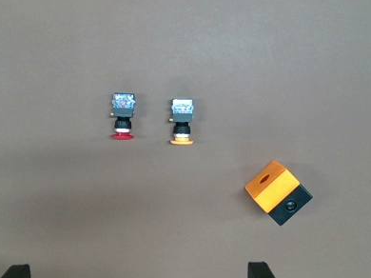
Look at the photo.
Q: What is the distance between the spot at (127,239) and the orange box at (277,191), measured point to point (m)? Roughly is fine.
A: 0.28 metres
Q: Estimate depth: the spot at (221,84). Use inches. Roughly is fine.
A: 25 inches
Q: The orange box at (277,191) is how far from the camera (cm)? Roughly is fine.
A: 59 centimetres
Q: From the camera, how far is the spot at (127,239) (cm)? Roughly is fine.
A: 67 centimetres
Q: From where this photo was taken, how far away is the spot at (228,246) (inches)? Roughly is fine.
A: 27 inches
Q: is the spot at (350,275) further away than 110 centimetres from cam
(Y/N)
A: N
